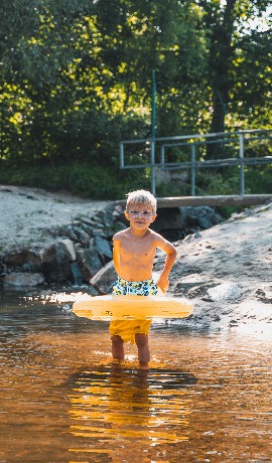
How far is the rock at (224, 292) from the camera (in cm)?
888.3
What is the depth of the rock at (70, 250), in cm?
1511.7
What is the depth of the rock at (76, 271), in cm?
1483.6
